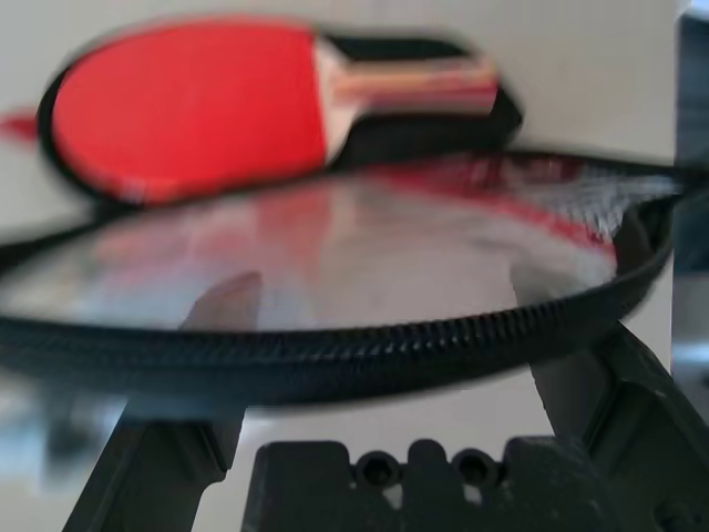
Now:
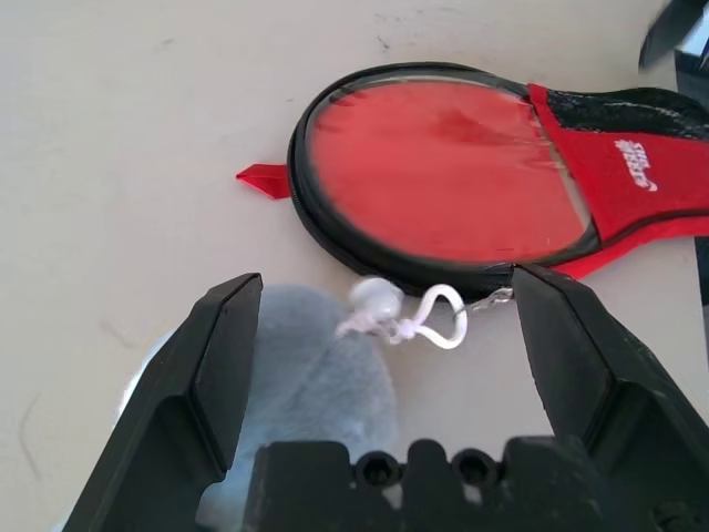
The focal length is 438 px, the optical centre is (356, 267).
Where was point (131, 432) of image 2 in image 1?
on the gripper
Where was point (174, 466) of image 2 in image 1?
on the gripper
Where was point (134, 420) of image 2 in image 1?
on the gripper
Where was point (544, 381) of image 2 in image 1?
on the gripper
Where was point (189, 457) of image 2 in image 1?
on the gripper
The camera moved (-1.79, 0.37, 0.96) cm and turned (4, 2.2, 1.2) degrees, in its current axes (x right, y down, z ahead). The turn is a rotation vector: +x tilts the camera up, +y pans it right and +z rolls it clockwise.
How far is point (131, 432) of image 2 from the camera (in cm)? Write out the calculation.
Same point in image 1: it moves with the camera, so can't triangulate
Depth ≈ 7.0 cm
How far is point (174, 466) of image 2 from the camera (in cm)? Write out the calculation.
Same point in image 1: it moves with the camera, so can't triangulate
Depth ≈ 7.8 cm
